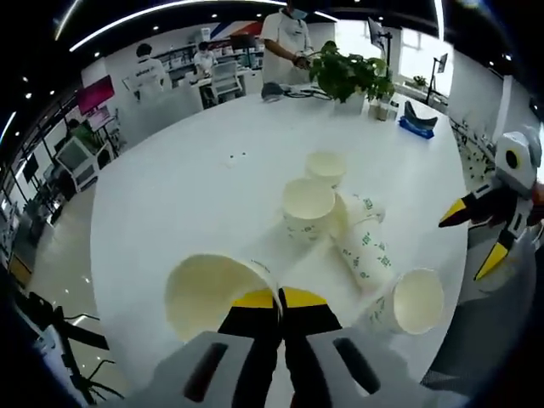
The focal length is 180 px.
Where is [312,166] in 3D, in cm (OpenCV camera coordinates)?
(5.8, -5.9, 27.8)

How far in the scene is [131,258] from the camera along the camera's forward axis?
0.26 m

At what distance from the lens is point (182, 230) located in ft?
1.00

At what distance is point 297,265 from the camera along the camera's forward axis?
25.1cm

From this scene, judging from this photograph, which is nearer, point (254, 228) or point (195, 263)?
point (195, 263)

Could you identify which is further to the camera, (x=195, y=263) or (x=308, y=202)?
(x=308, y=202)

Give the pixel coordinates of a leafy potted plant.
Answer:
(348, 71)

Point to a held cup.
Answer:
(212, 292)

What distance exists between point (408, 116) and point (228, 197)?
788mm

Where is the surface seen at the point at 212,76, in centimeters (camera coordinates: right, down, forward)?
(-94.0, -190.5, 207.2)

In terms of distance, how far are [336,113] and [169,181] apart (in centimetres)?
67.3

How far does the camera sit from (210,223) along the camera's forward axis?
31.4cm

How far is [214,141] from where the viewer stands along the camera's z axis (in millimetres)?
538

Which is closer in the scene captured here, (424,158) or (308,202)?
(308,202)

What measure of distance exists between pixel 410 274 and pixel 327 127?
1.786 ft

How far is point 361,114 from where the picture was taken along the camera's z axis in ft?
2.19

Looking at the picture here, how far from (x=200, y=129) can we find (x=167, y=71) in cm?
442.0

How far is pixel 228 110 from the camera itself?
773mm

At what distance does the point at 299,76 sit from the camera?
1.12 metres
